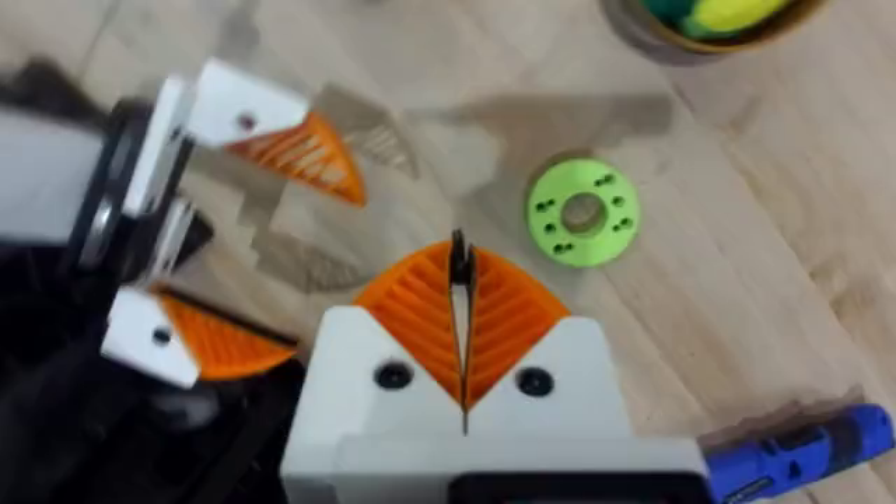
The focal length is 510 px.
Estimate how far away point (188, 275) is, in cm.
46.7
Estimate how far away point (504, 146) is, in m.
0.420
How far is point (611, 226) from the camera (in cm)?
41.7
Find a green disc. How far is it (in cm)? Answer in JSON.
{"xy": [585, 244], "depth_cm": 42.2}
